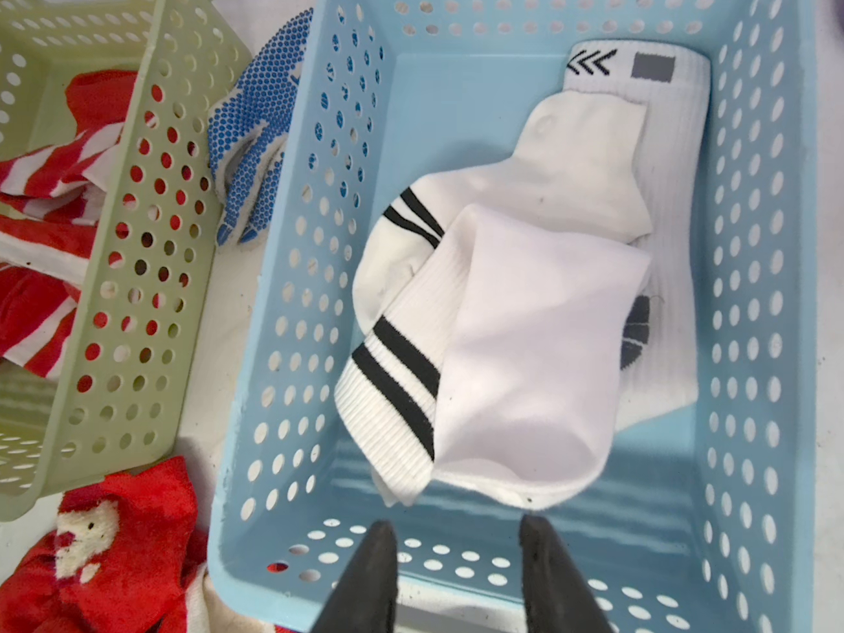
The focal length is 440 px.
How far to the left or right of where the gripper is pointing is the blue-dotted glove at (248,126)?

Best guess: 0.138 meters to the left.

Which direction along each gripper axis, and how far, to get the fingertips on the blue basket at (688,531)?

The fingertips will meet the blue basket at (688,531) after a gripper-frame move of 0.113 meters to the right, 0.103 meters down and 0.080 meters forward.

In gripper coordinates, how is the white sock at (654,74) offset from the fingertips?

Move the gripper 0.108 meters to the right, 0.081 meters up and 0.204 meters forward.

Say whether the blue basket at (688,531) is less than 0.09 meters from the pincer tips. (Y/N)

N

